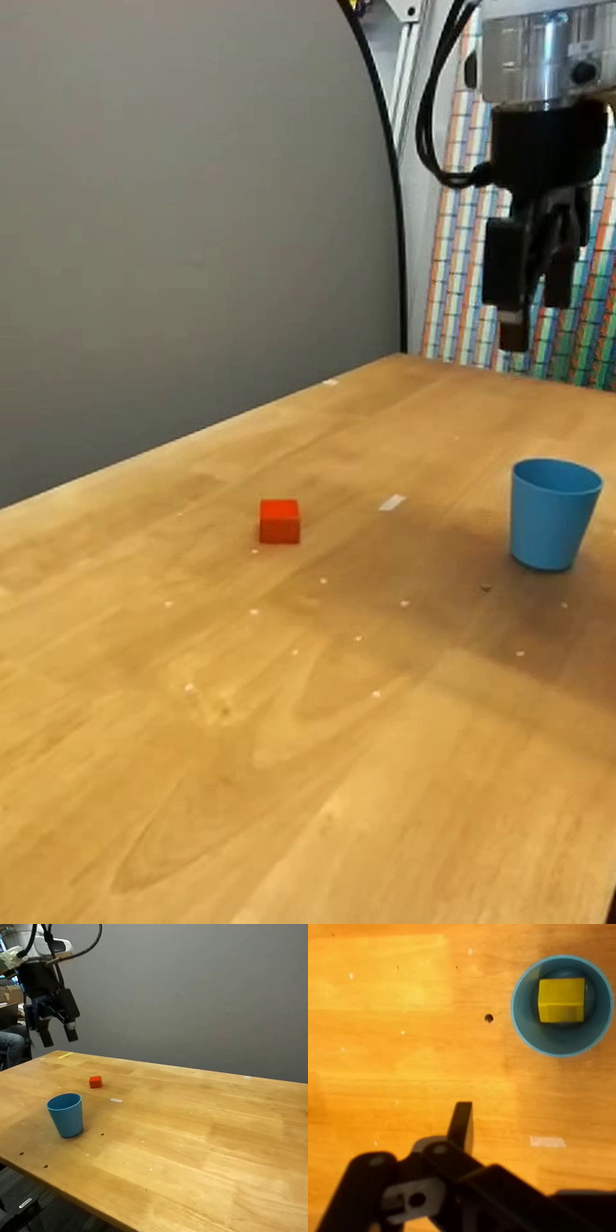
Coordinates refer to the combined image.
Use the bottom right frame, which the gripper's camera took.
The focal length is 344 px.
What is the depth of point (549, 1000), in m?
0.320
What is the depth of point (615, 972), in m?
0.338
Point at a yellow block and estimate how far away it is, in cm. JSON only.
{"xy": [561, 991], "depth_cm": 32.1}
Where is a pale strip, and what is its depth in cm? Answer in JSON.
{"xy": [547, 1142], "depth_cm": 41.5}
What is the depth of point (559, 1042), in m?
0.320
